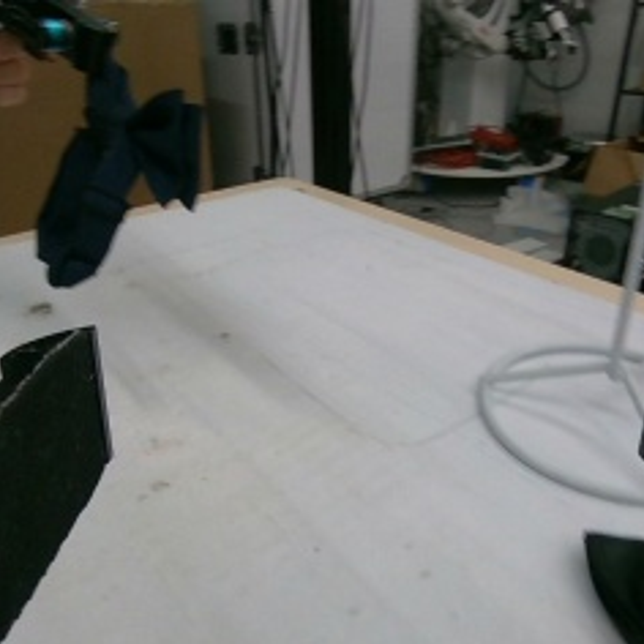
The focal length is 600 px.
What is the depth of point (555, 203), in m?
2.577
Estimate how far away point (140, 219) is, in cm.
64.9
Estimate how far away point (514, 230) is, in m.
2.573
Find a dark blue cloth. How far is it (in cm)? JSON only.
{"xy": [135, 143], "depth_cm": 27.8}
